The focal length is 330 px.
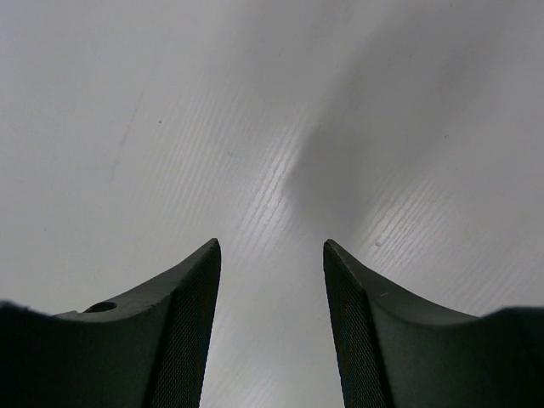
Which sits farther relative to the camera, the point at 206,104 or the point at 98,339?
the point at 206,104

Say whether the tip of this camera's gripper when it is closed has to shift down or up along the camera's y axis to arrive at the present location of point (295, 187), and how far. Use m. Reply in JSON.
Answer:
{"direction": "up", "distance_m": 0.026}

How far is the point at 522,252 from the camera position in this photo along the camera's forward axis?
19.6 cm

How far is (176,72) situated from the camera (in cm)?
22.4

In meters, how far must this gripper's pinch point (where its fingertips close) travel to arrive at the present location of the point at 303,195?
0.08

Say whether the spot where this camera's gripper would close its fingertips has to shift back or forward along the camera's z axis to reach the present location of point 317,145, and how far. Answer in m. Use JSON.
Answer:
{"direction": "forward", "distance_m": 0.062}

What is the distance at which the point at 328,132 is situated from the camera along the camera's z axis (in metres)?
0.21

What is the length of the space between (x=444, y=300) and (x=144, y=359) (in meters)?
0.21

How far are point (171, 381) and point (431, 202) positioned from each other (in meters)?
0.18

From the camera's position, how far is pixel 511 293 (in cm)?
20.3

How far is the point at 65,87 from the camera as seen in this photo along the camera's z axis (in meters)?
0.25

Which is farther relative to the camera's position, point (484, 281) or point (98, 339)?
point (484, 281)

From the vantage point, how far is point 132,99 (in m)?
0.24

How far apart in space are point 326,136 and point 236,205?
7.7cm

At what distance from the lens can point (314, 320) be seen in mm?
240

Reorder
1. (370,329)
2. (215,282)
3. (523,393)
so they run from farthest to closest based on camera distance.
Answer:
(215,282) > (370,329) > (523,393)

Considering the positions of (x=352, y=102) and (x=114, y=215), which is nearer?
(x=352, y=102)

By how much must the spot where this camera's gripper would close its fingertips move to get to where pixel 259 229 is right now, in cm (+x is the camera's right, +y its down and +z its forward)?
(-0.8, 0.3, 8.4)

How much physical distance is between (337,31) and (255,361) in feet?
0.79

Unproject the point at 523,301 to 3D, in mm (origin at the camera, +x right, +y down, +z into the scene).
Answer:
(155, 62, 202)

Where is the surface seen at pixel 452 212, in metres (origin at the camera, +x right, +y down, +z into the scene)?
(0.109, 0.007, 0.201)

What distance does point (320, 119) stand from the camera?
0.682 feet

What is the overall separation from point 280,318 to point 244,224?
0.07 m

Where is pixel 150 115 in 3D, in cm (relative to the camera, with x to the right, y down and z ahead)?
(-8.6, -6.1, 23.5)

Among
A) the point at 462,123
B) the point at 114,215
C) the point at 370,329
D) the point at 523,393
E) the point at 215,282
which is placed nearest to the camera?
the point at 523,393

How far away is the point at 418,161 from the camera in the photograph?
7.85 inches
